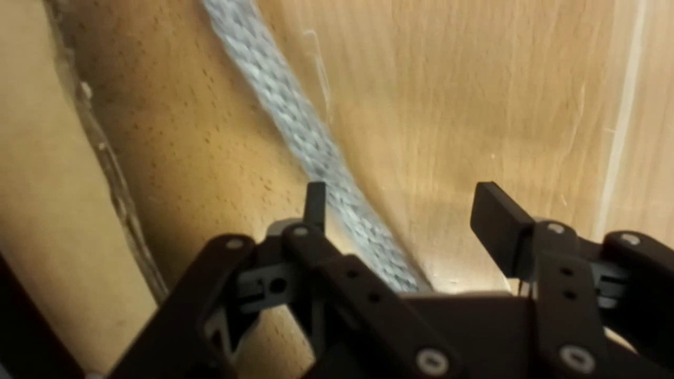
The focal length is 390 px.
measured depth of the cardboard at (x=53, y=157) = 11.4 cm
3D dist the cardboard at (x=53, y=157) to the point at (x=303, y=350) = 14.9 cm
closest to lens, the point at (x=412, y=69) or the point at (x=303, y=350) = the point at (x=412, y=69)
